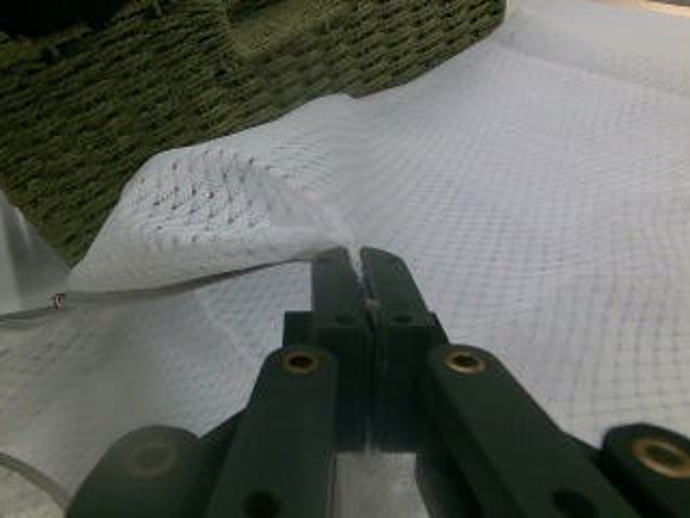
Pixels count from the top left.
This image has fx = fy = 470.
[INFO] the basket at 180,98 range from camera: 26.0 cm.
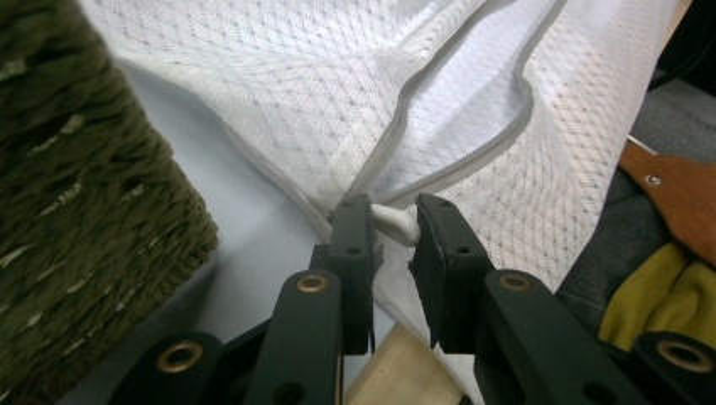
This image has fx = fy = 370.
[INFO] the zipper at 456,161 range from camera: 14.8 cm.
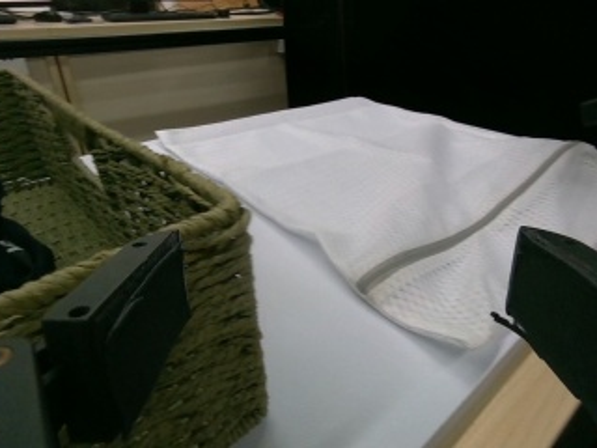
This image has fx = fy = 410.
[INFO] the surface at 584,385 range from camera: 7.2 cm.
